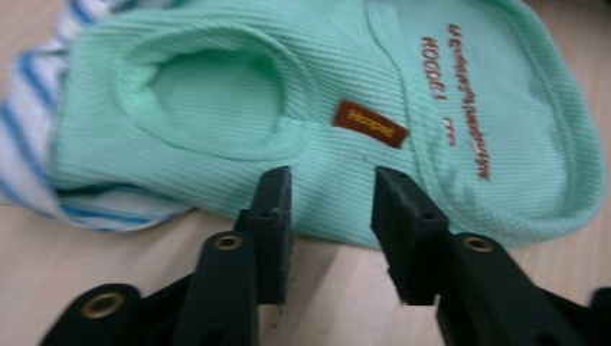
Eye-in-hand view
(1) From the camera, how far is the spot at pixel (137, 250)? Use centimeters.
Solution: It's roughly 11.4cm from the lens.
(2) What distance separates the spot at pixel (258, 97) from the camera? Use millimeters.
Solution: The spot at pixel (258, 97) sits about 128mm away.
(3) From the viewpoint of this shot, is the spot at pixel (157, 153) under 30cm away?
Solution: yes
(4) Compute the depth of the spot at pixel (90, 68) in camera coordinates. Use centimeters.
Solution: Maybe 9.8cm.
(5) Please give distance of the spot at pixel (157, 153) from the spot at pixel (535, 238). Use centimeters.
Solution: They're about 16.2cm apart.
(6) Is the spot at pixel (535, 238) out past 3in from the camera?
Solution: yes
